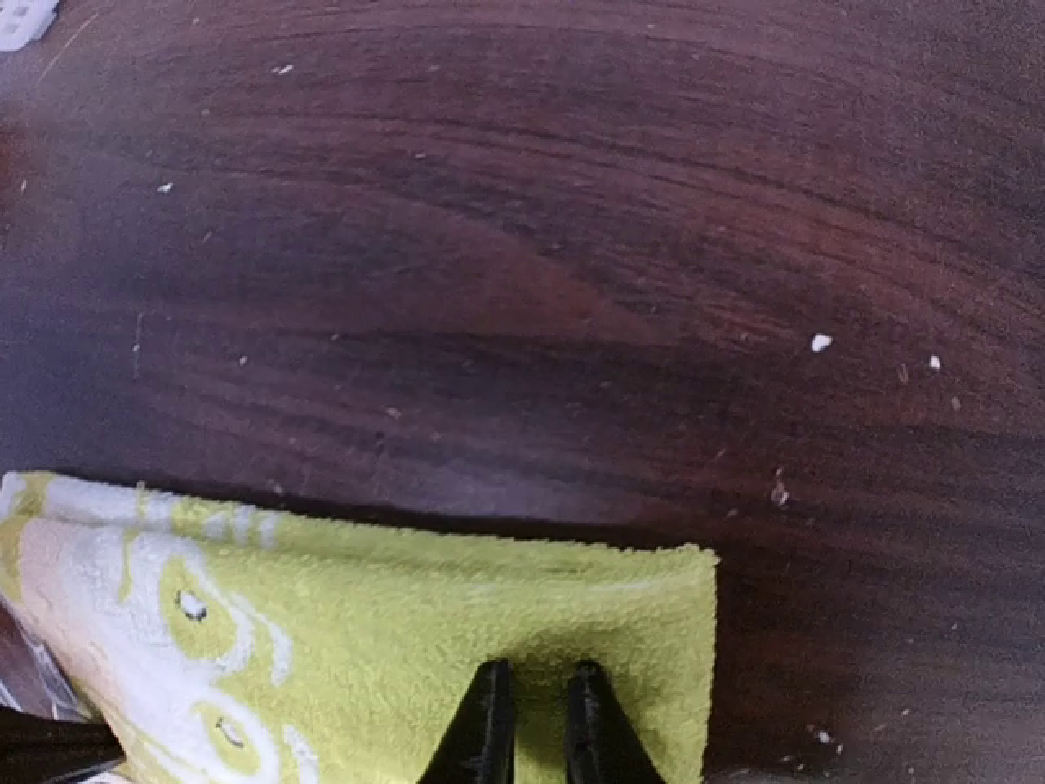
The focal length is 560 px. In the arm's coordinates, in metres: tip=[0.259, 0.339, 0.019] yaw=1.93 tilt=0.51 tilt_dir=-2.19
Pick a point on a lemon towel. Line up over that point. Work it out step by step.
Lemon towel: pixel (410, 637)
Where the gripper would land: (539, 685)
Gap right in the image ≈ -0.022 m
Gap up in the image ≈ 0.010 m
Image right, in the arm's axes = (cos(yaw), sin(yaw)) = (cos(1.93), sin(1.93)) = (-0.352, 0.936)
Image up, in the arm's axes = (-sin(yaw), cos(yaw)) = (-0.936, -0.352)
Move = gap right × image right + gap up × image up = -0.022 × (-0.352, 0.936) + 0.010 × (-0.936, -0.352) = (-0.002, -0.024) m
Goal = tip + move = (0.259, 0.339) + (-0.002, -0.024) = (0.257, 0.315) m
Length of the move = √((-0.002)² + (-0.024)²) = 0.024 m
Lined up before moving (within 0.02 m)? 0.024 ≥ 0.02, so no
